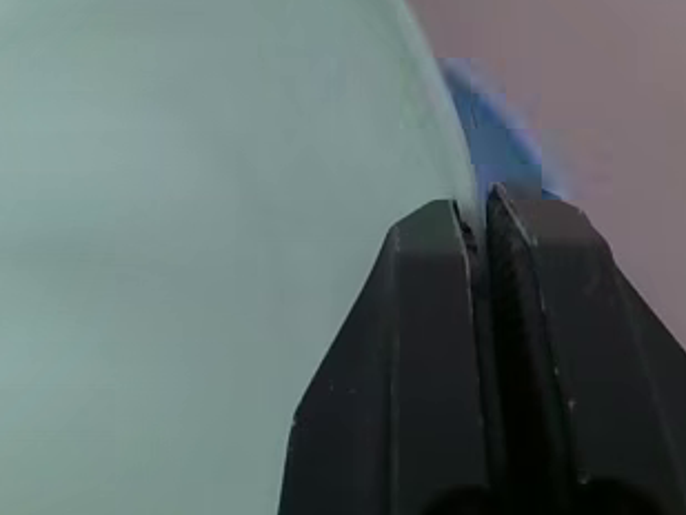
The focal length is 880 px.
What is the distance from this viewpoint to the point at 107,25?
15.9cm

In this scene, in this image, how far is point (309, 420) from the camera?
0.224ft

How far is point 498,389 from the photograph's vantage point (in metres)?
0.077

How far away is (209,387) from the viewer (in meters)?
0.133

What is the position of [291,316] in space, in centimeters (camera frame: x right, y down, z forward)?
(-0.7, 0.8, 12.7)

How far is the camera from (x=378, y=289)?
76 mm

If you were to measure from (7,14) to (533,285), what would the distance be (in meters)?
0.138

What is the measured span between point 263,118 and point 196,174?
0.049 feet

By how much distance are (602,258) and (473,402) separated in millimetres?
20

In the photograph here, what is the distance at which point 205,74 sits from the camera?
0.145 m

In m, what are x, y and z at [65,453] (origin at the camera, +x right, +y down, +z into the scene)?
(-0.044, 0.031, 0.147)

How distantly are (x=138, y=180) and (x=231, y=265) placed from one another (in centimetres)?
2.7

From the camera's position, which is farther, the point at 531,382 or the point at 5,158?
the point at 5,158

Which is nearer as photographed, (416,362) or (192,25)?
(416,362)

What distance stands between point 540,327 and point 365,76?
0.220ft

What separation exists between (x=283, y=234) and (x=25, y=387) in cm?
5.7

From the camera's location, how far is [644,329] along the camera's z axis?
7.2 centimetres

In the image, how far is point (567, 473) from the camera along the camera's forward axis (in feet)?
0.207

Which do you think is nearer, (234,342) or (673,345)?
(673,345)

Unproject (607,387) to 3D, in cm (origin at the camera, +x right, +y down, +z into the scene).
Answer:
(2.0, 1.0, 6.6)

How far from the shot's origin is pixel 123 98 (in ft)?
0.512
